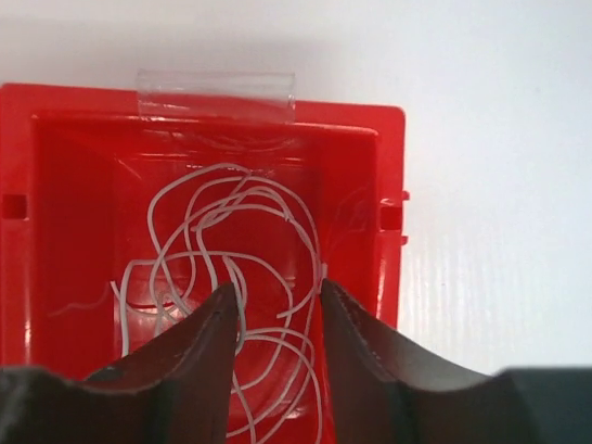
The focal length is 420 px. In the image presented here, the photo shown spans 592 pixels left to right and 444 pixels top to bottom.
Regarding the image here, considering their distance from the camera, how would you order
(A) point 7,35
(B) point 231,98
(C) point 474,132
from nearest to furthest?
(B) point 231,98, (A) point 7,35, (C) point 474,132

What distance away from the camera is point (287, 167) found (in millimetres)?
197

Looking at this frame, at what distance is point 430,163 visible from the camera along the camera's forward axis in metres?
0.216

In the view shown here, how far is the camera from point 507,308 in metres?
0.224

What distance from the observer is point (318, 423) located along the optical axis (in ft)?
0.648

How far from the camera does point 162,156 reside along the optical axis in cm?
19.0

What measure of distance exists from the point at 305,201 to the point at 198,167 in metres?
0.051

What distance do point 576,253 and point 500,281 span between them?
0.046m

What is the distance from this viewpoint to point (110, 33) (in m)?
0.192

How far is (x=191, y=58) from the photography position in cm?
19.7

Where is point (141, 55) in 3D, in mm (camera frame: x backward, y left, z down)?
(-194, 71, -76)

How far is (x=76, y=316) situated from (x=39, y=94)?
7.6cm

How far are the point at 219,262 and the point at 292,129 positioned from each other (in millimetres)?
86

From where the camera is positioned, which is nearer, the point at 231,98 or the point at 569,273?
the point at 231,98

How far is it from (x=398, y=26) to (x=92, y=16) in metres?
0.144

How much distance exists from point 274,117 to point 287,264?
0.285 ft

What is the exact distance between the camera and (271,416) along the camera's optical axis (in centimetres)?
19.5

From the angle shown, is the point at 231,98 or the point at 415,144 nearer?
the point at 231,98

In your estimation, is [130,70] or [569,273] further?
[569,273]

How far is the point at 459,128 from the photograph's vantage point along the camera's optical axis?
0.713 ft

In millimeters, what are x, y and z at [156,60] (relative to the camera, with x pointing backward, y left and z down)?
(-195, 64, -74)

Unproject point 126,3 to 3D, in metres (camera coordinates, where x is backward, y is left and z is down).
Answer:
(-0.192, 0.077, -0.099)

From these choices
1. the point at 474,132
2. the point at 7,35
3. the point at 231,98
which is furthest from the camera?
the point at 474,132
